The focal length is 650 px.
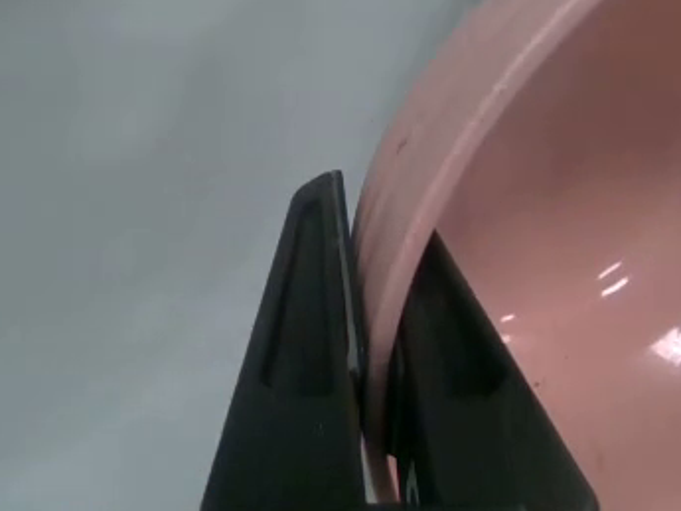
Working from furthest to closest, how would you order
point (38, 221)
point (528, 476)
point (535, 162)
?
point (38, 221) → point (535, 162) → point (528, 476)

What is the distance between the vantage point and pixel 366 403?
8.5 centimetres

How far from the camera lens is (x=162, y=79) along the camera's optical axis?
7.13 inches

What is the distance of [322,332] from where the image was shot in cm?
8.2

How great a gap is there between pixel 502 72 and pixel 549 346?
0.096m

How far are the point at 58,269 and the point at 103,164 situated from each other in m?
0.040

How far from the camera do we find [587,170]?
14.5 cm

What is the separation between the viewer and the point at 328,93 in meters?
0.242

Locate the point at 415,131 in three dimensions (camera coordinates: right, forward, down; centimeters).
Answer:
(1.0, 9.0, -1.7)

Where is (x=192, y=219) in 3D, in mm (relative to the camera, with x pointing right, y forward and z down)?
(-54, 234, -13)

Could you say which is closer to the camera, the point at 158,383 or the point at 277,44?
the point at 277,44

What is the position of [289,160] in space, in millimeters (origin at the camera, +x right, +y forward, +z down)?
(-21, 253, -37)

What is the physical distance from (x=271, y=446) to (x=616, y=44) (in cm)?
10.3

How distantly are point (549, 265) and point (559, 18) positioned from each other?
3.42 inches

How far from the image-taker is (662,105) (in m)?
0.138

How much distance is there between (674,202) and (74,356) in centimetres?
20.2

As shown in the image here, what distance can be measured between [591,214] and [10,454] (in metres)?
0.231

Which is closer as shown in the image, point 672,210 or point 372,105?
point 672,210

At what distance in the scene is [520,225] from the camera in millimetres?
145

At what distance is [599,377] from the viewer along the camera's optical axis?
15.7 cm

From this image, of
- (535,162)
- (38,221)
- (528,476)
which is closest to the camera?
(528,476)

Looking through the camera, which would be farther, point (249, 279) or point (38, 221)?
point (249, 279)

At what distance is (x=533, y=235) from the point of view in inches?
5.82
